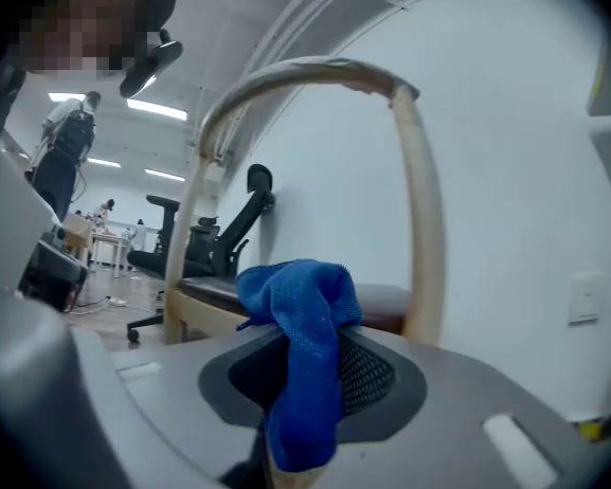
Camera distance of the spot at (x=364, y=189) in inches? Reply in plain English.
Looks like 20.8 inches.
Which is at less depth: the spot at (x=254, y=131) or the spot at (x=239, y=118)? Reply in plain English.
I'd say the spot at (x=239, y=118).
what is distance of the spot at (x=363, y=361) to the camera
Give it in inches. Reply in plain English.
That's 2.8 inches.
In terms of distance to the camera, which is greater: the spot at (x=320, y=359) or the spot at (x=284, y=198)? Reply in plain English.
The spot at (x=284, y=198) is deeper.
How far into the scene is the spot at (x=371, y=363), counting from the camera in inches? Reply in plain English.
I'd estimate 2.6 inches.
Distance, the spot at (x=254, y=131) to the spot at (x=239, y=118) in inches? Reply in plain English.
~15.3 inches
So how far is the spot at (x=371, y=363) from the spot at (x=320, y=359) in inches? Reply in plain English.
1.2 inches
